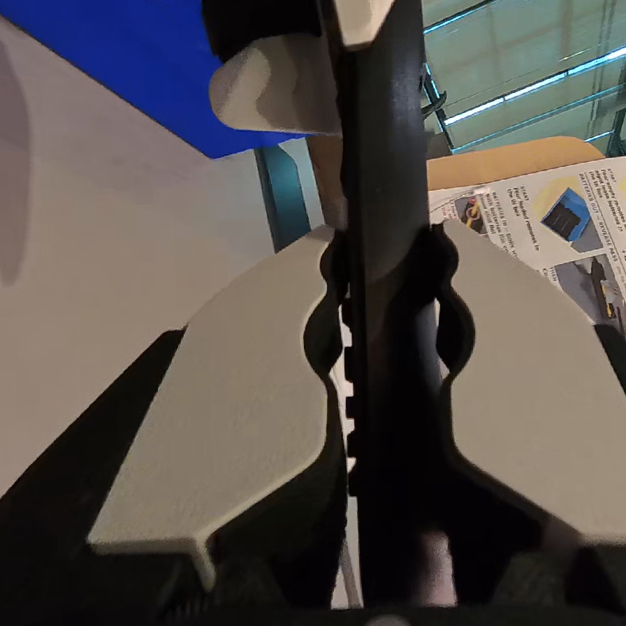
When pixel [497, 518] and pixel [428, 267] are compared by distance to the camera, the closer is pixel [497, 518].
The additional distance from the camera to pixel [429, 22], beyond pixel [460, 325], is 4022 mm.
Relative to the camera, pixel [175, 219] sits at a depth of 420 mm.
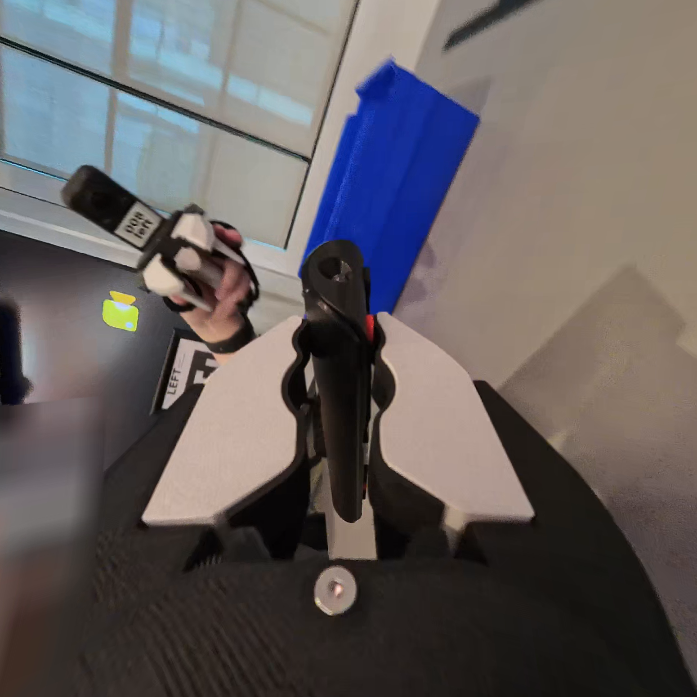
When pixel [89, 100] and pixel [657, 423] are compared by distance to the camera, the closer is pixel [657, 423].
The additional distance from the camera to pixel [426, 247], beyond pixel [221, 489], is 322 mm.
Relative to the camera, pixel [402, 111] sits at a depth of 321 mm.
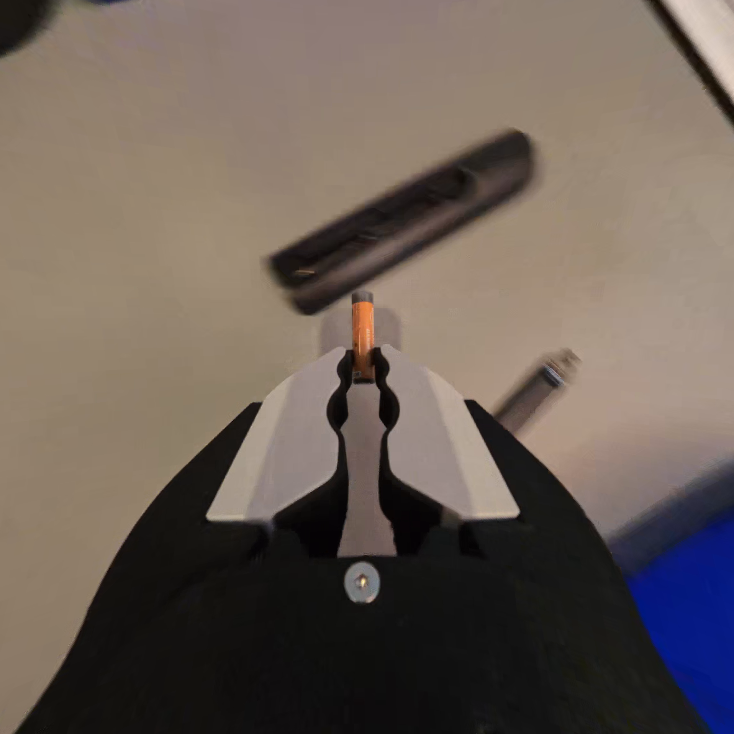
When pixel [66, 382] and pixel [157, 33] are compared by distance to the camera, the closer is pixel [66, 382].
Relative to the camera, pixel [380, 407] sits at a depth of 110 mm.
